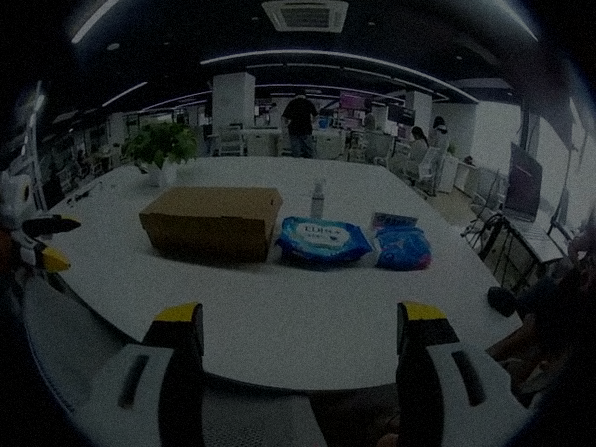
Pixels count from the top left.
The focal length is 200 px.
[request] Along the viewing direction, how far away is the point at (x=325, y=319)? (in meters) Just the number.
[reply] 0.260
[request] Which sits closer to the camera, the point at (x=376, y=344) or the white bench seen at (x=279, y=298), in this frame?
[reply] point at (x=376, y=344)
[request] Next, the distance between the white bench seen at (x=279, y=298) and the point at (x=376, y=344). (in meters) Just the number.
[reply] 0.165
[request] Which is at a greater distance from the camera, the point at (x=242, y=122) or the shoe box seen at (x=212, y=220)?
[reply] point at (x=242, y=122)
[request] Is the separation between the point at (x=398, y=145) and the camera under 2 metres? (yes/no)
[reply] no
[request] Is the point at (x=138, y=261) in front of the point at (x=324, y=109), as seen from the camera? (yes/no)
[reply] yes
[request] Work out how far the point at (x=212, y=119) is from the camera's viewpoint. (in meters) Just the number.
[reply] 4.807
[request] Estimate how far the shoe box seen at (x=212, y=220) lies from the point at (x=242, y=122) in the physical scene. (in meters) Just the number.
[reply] 5.532
